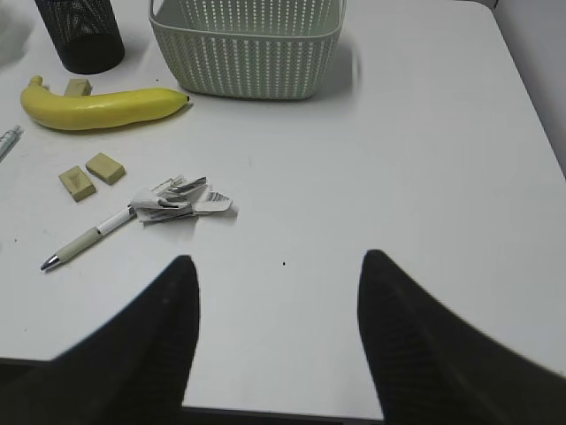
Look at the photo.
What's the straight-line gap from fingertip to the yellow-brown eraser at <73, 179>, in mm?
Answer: 365 mm.
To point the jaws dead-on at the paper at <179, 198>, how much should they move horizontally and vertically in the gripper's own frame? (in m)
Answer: Left by 0.091 m, down by 0.100 m.
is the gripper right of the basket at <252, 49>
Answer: Yes.
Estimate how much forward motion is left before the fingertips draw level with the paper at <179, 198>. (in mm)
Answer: 277 mm.
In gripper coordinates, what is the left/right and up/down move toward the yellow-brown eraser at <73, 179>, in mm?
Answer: Left by 194 mm, down by 87 mm.
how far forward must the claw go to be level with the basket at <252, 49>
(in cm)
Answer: 36.8 cm.
